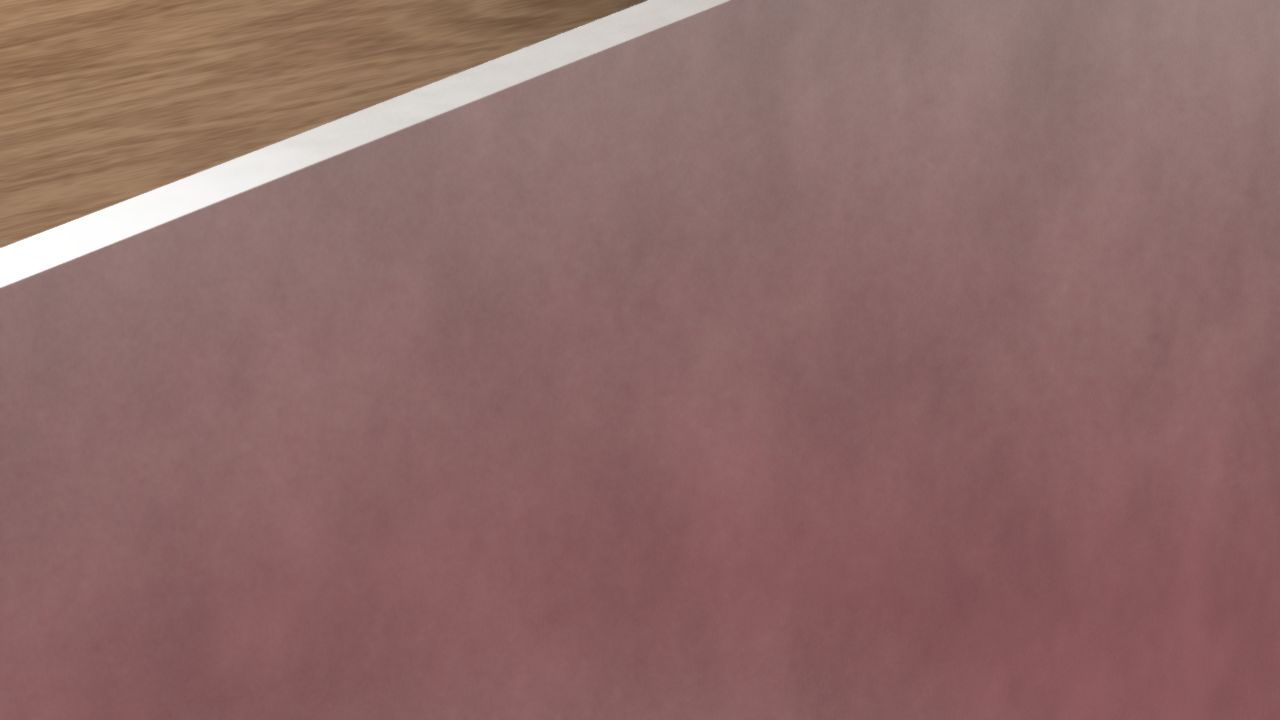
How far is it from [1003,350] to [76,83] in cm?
54.5

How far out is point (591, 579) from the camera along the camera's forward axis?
3.774ft

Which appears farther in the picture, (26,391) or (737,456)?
(737,456)

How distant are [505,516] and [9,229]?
658 millimetres

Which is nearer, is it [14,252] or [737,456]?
[14,252]

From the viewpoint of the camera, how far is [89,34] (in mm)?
1743

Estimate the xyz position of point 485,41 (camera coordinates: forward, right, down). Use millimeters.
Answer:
(1842, -59, -122)

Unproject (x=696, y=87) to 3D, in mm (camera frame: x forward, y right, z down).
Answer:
(1164, 14, -66)

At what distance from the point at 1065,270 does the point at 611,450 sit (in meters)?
0.219

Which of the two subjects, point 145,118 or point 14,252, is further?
point 145,118

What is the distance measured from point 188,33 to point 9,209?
0.095m

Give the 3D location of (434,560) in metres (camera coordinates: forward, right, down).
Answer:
(1.097, -0.047, 0.046)

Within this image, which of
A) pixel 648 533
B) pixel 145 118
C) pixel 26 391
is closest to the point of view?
pixel 26 391

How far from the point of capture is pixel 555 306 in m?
1.125

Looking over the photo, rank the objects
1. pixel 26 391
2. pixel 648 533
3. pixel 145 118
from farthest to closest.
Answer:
pixel 145 118 > pixel 648 533 > pixel 26 391

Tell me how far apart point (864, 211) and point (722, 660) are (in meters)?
0.124

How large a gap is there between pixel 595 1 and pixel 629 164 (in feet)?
2.392

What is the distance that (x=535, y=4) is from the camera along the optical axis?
6.074 ft

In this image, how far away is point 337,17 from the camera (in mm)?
1801

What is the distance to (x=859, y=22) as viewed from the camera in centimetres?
122.2

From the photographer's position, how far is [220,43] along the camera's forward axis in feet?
5.823

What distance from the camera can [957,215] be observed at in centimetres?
127.4

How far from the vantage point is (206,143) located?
1780 mm
